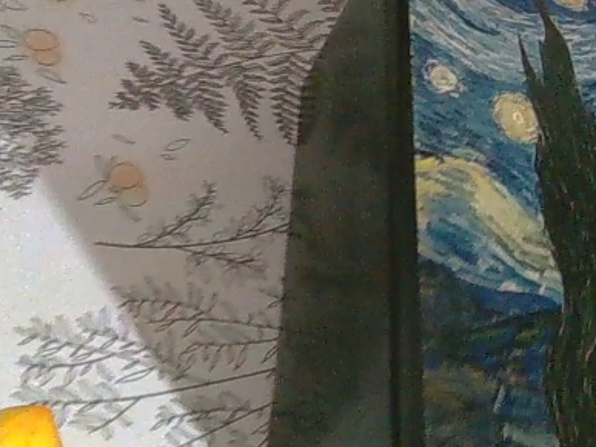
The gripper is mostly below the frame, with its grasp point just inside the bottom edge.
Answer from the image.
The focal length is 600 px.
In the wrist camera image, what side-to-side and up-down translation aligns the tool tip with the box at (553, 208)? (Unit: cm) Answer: 5cm to the right, 1cm up.
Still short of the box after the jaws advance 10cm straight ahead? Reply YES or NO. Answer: NO.
